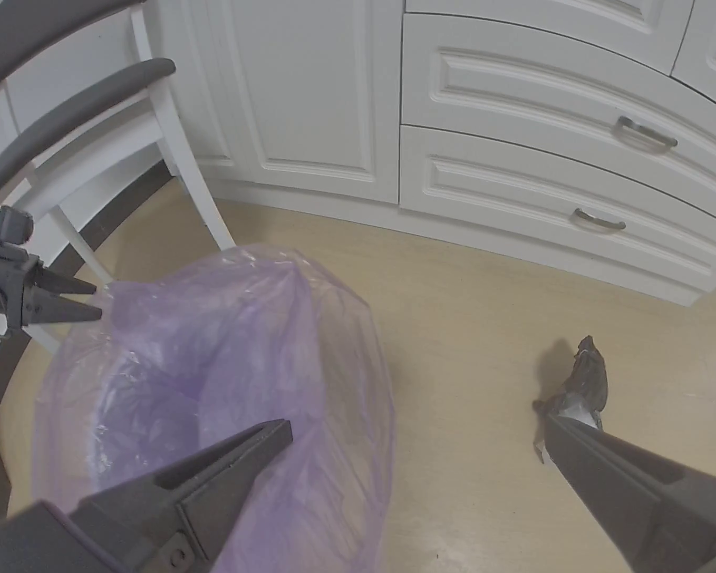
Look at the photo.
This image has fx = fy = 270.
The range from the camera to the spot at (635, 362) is 35 centimeters.
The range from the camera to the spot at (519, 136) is 35 centimeters.
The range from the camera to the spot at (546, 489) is 28 centimeters.
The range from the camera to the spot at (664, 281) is 38 centimeters.
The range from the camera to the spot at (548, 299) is 48 centimeters.
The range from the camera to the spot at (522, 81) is 29 centimeters.
